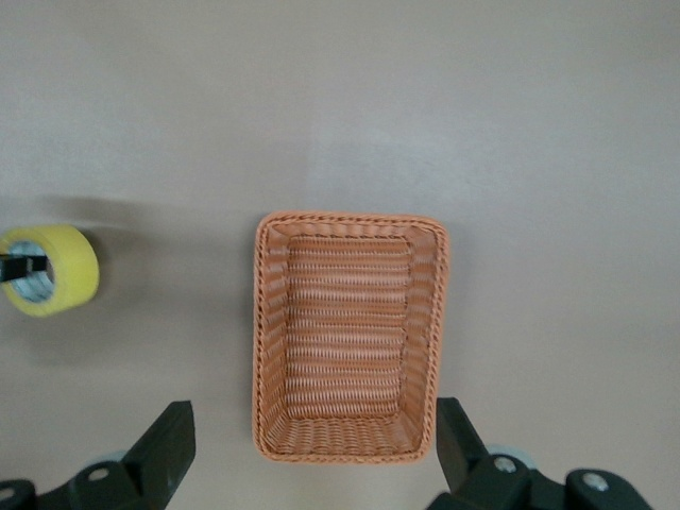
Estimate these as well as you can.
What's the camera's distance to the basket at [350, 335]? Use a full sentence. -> The camera is separated from the basket at [350, 335] by 595mm.
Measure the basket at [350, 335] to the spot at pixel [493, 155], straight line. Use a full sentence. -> Measured in 3D, the distance from the basket at [350, 335] to the spot at pixel [493, 155] is 323mm.
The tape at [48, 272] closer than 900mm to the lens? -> Yes
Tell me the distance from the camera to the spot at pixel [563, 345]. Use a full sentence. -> In this image, the depth of the spot at pixel [563, 345] is roughly 605mm.
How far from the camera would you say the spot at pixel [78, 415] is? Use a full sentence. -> The z-distance from the camera to the spot at pixel [78, 415] is 604mm.
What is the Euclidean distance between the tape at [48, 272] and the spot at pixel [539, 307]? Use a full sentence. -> The tape at [48, 272] and the spot at pixel [539, 307] sit about 673mm from each other.
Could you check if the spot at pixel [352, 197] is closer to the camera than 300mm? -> No
